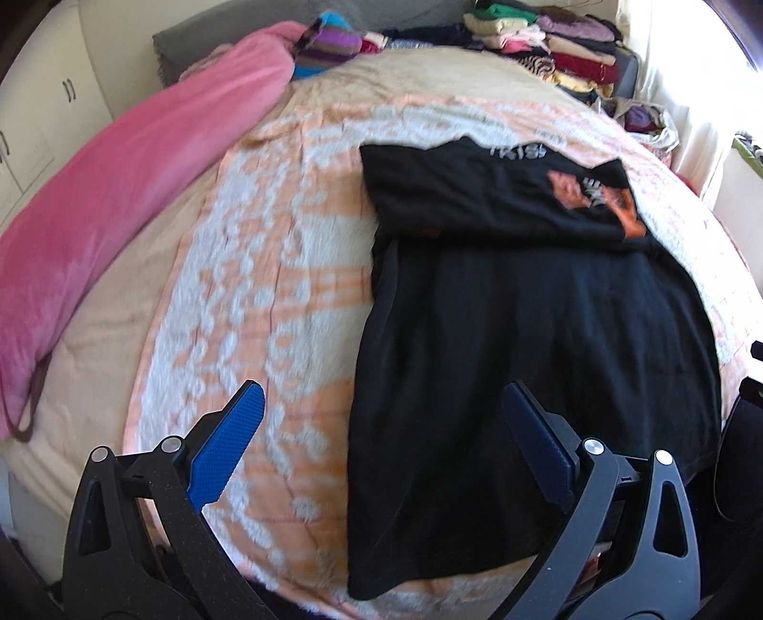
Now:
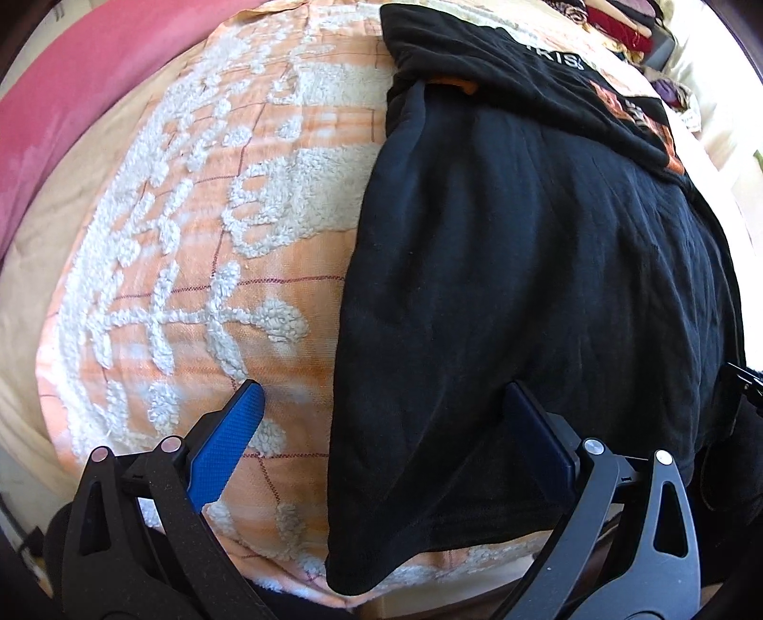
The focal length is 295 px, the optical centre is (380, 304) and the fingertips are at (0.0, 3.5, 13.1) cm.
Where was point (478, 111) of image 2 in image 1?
[440, 255]
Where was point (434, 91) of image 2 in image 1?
[406, 243]
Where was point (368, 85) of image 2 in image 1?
[357, 240]
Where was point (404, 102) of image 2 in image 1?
[382, 265]
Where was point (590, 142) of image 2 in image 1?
[541, 251]
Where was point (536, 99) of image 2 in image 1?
[488, 231]
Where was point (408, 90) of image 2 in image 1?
[385, 251]
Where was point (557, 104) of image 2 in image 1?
[508, 228]
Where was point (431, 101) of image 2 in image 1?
[404, 256]
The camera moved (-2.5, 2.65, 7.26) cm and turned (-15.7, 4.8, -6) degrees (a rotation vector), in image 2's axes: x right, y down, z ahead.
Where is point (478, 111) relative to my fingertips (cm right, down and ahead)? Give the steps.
Same point in image 1: (440, 255)
Lens distortion: too large to triangulate
Estimated depth ~ 14.4 cm
Right of the camera ~ 5.9 cm
Down from the camera ~ -11.8 cm
Offset = (right, down, depth) - fingertips = (5.9, -11.8, 14.4) - (0.0, 3.5, 13.1) = (5.9, -15.3, 1.3) cm
Between the fingers? no
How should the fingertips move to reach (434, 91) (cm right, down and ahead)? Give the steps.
Same point in image 1: (406, 243)
Lens distortion: too large to triangulate
Estimated depth ~ 15.2 cm
Right of the camera ~ 3.5 cm
Down from the camera ~ -13.8 cm
Offset = (right, down, depth) - fingertips = (3.5, -13.8, 15.2) - (0.0, 3.5, 13.1) = (3.5, -17.3, 2.1) cm
Between the fingers? no
